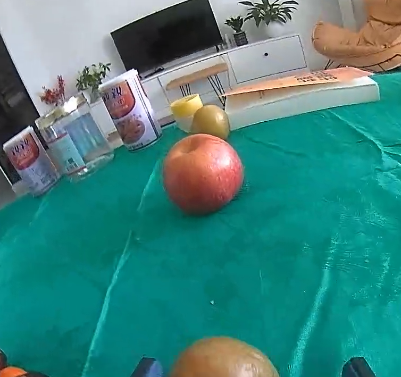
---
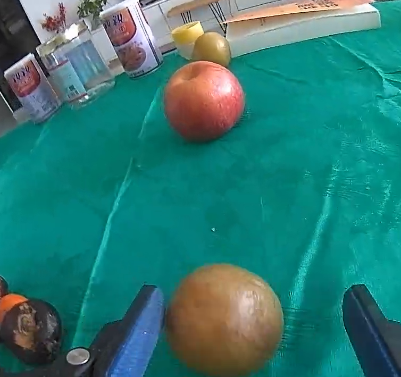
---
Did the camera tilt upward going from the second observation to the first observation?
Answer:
yes
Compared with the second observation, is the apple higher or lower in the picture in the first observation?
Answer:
lower
